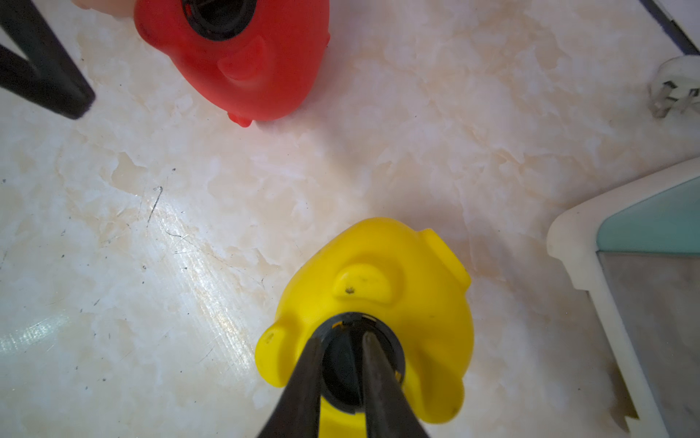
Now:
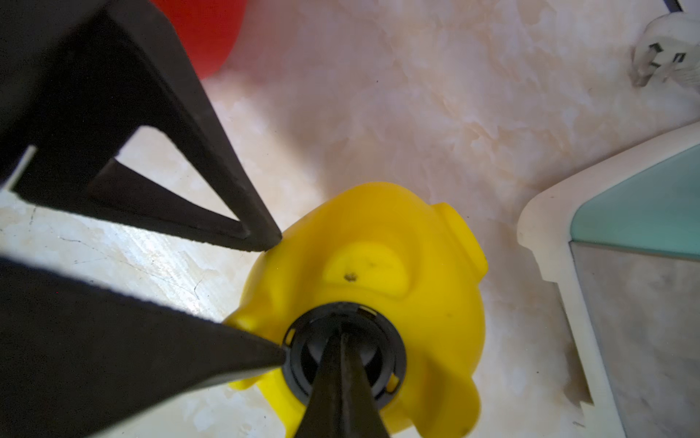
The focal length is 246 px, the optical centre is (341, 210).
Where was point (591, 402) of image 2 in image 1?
[636, 416]
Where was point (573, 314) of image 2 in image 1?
[607, 322]
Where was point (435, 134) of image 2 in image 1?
[466, 158]
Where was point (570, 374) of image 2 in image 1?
[615, 395]
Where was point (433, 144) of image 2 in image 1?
[465, 167]
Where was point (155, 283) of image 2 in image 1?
[232, 273]
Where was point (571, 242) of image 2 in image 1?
[598, 252]
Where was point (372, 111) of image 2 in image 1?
[411, 139]
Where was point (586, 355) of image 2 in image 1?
[625, 365]
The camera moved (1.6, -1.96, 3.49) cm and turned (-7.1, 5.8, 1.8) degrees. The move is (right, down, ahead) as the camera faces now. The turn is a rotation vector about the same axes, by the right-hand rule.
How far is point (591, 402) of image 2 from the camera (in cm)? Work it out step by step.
Same point in image 1: (636, 416)
Lens distortion: small, but non-square pixels can throw off triangulation
Estimated depth ≈ 17.4 cm
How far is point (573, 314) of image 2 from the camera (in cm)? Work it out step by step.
Same point in image 1: (607, 322)
Lens distortion: small, but non-square pixels can throw off triangulation
Estimated depth ≈ 16.2 cm
